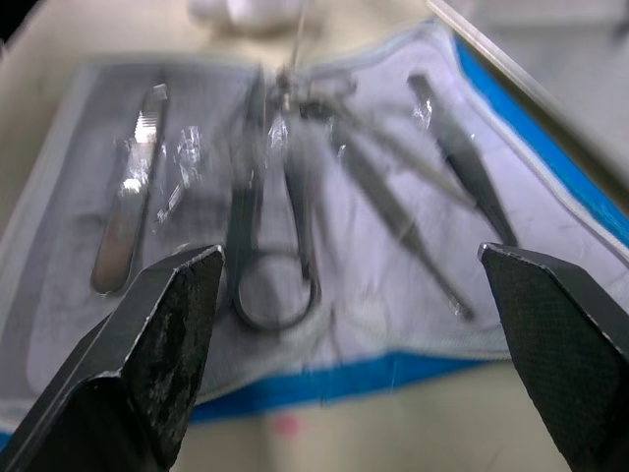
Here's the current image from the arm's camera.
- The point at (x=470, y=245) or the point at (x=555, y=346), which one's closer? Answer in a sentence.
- Of the point at (x=470, y=245) and the point at (x=555, y=346), the one nearer the lens is the point at (x=555, y=346).
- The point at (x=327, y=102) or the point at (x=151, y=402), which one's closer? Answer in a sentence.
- Of the point at (x=327, y=102) and the point at (x=151, y=402), the one nearer the lens is the point at (x=151, y=402).
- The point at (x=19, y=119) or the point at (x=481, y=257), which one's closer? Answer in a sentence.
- Of the point at (x=19, y=119) and the point at (x=481, y=257), the one nearer the lens is the point at (x=481, y=257).
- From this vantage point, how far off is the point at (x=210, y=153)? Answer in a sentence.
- The distance from the camera to the point at (x=210, y=153) is 14.5 cm.
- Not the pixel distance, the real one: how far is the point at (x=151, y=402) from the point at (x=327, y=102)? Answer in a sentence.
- The vector from the point at (x=151, y=402) to the point at (x=327, y=102) has a length of 14.6 cm.
